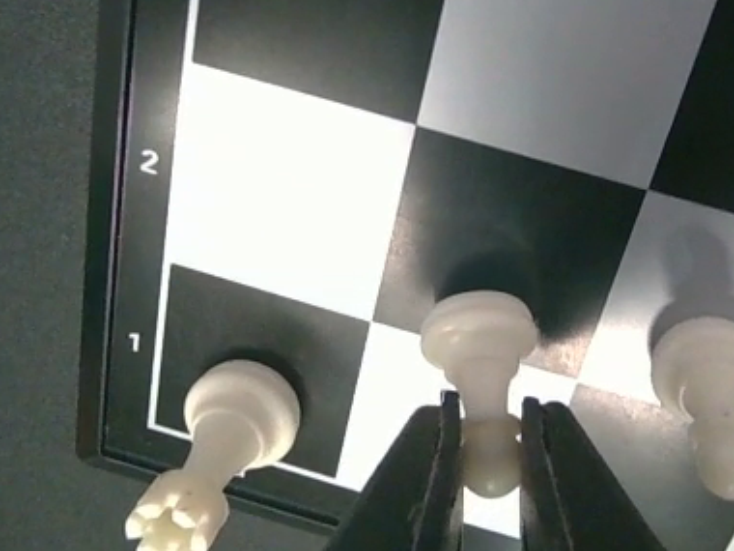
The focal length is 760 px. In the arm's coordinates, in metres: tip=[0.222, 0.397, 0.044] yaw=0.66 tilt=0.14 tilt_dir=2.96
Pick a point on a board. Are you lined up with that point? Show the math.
Board: pixel (651, 22)
Where the gripper would land: (491, 441)
Offset right in the image ~ 0.019 m
Offset up in the image ~ 0.050 m
Image right, in the arm's axes = (cos(yaw), sin(yaw)) = (cos(0.66), sin(0.66)) = (0.790, 0.613)
Image up, in the arm's axes = (-sin(yaw), cos(yaw)) = (-0.613, 0.790)
Move = offset right * image right + offset up * image up = 0.019 * (0.790, 0.613) + 0.050 * (-0.613, 0.790) = (-0.016, 0.051) m
Target = tip + move = (0.222, 0.397) + (-0.016, 0.051) = (0.206, 0.448) m
Length of the move = sqrt((-0.016)**2 + 0.051**2) = 0.053 m
Lined up (within 0.02 m)? 0.053 >= 0.02, so no
